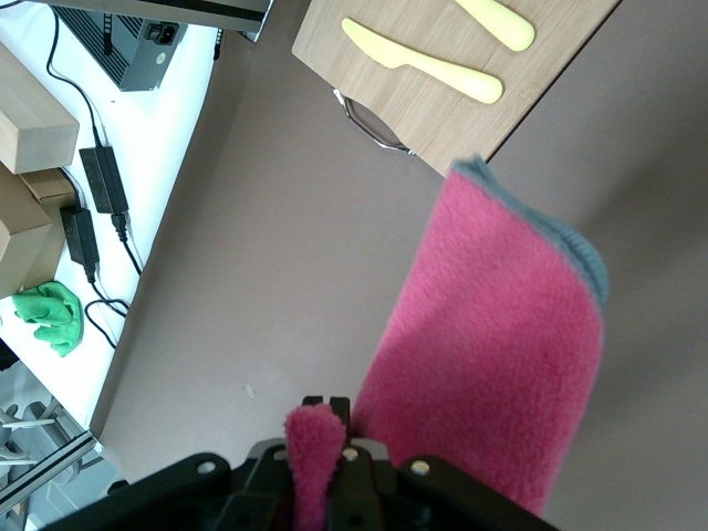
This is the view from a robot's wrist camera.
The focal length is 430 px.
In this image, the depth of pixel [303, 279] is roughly 587 millimeters.
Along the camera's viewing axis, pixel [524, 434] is 148 millimeters out.
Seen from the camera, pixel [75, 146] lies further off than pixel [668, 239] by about 357 millimeters.
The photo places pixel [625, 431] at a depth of 449 millimeters.
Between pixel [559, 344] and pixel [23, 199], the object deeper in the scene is pixel [23, 199].
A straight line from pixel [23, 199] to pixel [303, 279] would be 525 millimeters long.
